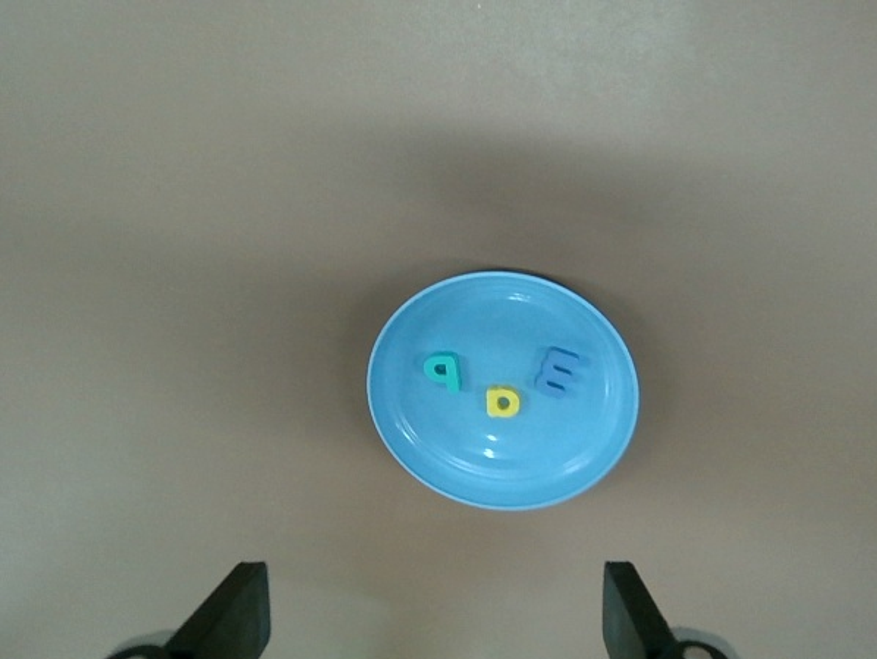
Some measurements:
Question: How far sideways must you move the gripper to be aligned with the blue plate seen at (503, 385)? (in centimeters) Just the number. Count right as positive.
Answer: 3.2

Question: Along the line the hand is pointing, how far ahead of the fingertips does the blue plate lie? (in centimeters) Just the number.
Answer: 26.9

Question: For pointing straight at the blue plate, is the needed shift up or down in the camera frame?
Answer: up

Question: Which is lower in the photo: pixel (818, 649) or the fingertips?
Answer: pixel (818, 649)

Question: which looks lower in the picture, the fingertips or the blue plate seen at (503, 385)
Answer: the fingertips

